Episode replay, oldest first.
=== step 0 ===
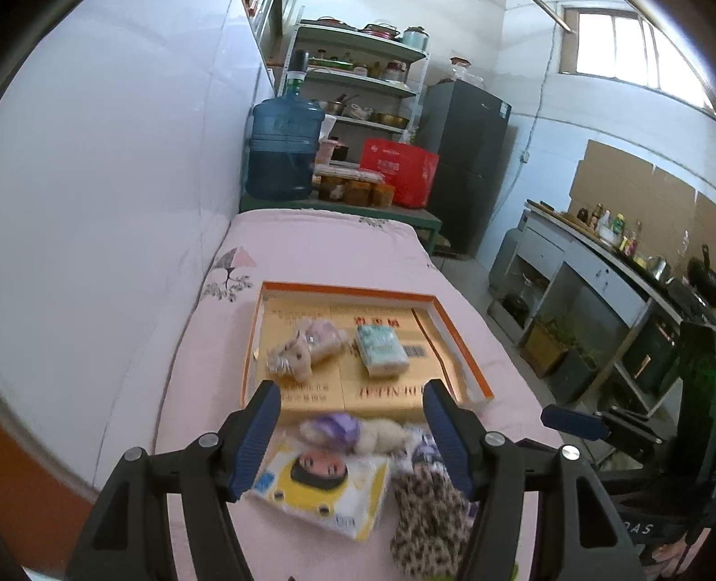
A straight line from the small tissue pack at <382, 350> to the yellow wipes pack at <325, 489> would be 18.4 cm long.
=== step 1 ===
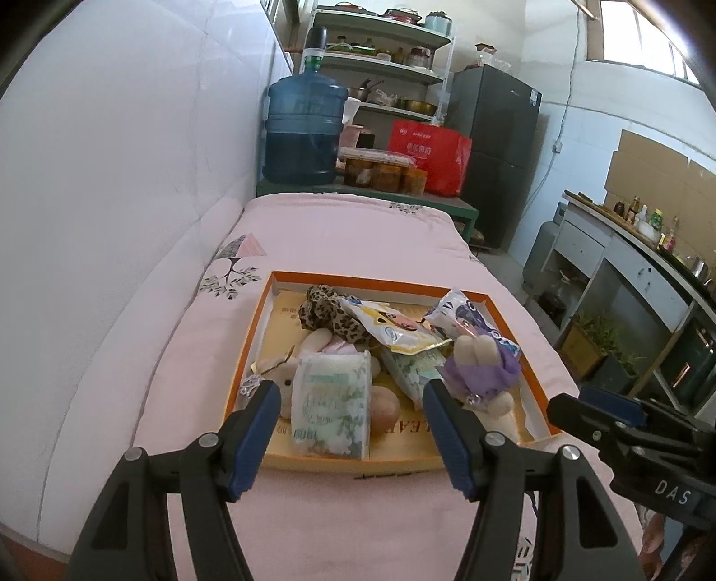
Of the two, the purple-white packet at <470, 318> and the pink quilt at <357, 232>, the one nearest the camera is the purple-white packet.
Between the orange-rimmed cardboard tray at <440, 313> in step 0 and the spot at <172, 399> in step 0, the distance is 42.0 cm.
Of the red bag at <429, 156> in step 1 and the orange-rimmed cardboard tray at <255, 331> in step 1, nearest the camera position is the orange-rimmed cardboard tray.
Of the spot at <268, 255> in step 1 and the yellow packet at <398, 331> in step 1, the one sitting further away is the spot at <268, 255> in step 1.
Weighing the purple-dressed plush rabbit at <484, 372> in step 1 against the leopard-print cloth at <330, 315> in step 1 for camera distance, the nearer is the purple-dressed plush rabbit.
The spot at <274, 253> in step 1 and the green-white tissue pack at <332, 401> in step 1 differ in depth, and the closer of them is the green-white tissue pack at <332, 401> in step 1.
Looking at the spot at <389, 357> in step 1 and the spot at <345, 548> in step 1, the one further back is the spot at <389, 357> in step 1.
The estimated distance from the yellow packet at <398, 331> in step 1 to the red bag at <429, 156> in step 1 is 98.1 cm.
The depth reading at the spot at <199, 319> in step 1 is 29.3 cm.
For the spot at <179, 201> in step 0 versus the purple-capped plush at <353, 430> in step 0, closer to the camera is the purple-capped plush at <353, 430> in step 0.
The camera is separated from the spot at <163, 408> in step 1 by 19.0 cm.
